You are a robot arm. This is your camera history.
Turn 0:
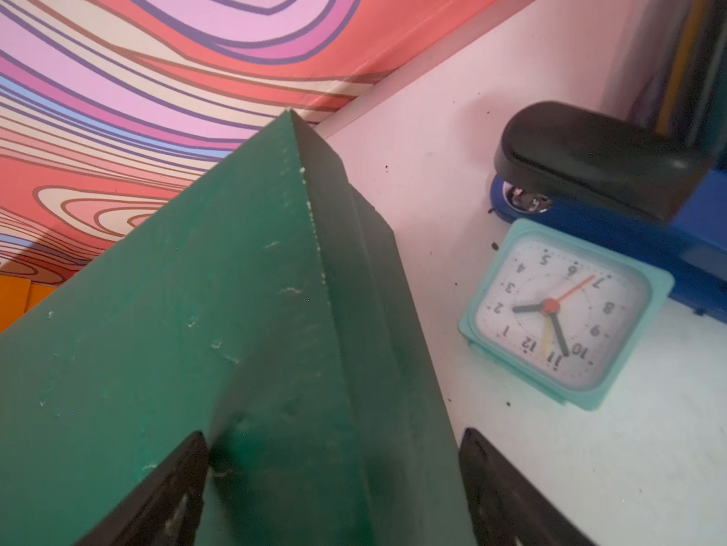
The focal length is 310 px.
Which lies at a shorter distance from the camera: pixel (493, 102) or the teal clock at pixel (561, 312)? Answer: the teal clock at pixel (561, 312)
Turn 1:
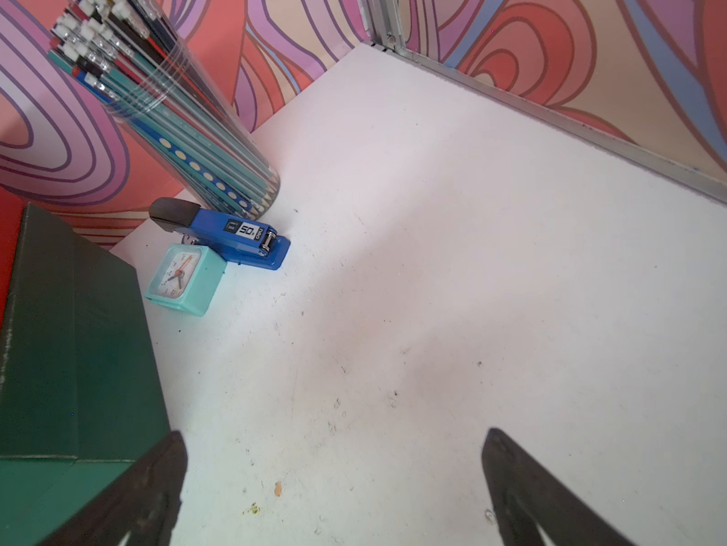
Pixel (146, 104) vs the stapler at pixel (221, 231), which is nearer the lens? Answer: pixel (146, 104)
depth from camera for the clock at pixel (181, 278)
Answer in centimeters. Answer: 28.1 centimetres
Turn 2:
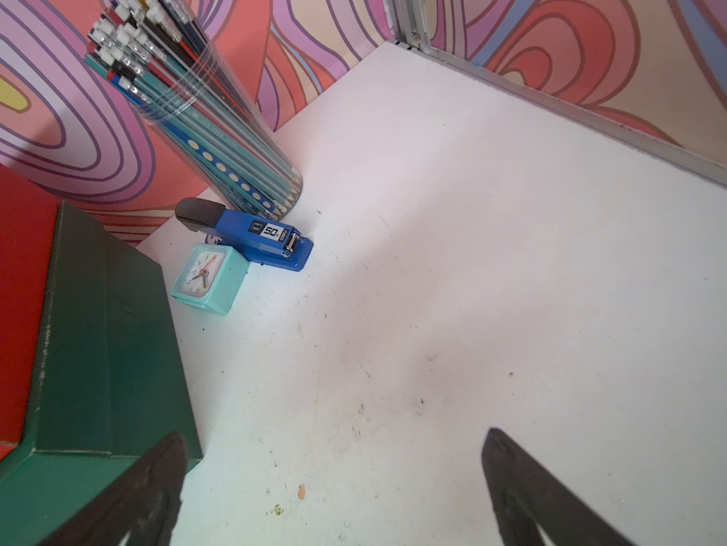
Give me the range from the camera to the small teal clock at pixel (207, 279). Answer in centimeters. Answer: 28.7 centimetres
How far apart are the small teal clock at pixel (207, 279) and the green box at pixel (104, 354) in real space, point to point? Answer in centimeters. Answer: 10.1 centimetres
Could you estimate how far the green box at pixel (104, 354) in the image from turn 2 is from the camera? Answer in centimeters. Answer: 20.7 centimetres
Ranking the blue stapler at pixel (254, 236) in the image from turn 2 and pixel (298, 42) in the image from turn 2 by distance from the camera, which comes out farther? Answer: pixel (298, 42) in the image from turn 2
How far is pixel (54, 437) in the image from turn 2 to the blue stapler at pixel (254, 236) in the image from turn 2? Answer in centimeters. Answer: 18.1 centimetres
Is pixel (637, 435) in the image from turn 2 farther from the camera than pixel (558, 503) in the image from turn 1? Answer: yes
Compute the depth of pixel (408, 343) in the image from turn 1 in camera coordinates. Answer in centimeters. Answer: 21.7 centimetres
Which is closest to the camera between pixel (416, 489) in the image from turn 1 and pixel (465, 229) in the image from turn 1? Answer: pixel (416, 489) in the image from turn 1
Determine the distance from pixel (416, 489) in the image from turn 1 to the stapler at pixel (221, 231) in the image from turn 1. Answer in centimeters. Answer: 24.0 centimetres
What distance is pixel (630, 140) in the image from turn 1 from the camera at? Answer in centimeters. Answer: 26.0 centimetres
